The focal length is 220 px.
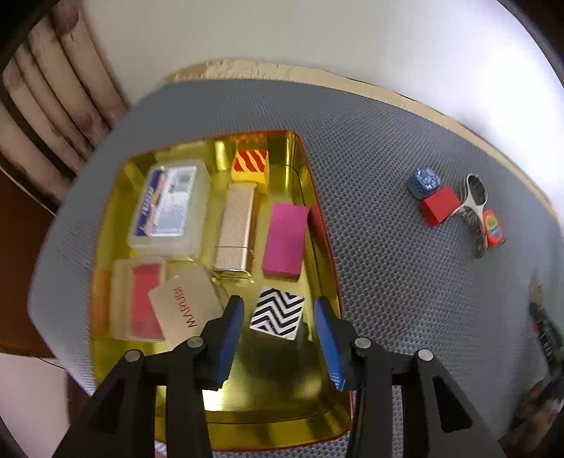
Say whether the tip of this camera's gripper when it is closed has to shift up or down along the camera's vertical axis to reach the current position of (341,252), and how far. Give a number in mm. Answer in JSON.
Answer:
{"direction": "up", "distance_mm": 27}

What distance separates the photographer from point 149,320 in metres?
0.140

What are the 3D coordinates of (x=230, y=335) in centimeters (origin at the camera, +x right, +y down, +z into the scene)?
(-2.1, 4.0, 8.6)

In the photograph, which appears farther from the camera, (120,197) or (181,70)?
(181,70)

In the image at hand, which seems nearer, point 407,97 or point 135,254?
point 135,254

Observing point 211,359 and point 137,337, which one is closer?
point 211,359

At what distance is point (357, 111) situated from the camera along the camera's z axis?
262 mm

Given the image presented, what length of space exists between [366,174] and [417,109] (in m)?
0.237

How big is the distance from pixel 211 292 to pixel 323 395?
0.119 meters

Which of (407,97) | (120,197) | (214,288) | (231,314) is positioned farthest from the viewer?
(407,97)

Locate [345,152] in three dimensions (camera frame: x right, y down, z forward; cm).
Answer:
(7.9, -10.6, 22.8)

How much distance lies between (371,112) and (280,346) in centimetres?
33.1

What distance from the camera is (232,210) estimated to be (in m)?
0.172

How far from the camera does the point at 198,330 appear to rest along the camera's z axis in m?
0.112

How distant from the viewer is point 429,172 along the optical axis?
19.4 centimetres

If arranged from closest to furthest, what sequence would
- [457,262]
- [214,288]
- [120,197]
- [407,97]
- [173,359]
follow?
[173,359]
[214,288]
[120,197]
[457,262]
[407,97]

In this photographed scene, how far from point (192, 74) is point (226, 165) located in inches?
12.68

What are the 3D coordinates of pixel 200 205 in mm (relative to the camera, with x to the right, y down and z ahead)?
(-68, -32, 176)

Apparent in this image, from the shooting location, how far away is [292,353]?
0.151 meters

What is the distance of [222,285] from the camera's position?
6.71 inches

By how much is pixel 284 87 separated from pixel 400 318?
14.04 inches

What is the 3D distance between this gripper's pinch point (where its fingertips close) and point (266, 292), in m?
0.009

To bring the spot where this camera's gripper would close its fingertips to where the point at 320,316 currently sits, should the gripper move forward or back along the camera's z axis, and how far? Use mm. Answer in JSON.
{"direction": "back", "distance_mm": 27}

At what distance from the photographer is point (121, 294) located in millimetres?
143

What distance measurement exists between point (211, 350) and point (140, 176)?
18.6 centimetres

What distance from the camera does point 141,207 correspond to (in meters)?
0.158

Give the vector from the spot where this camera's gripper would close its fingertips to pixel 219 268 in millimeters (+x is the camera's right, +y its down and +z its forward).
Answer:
(-44, -16, 25)
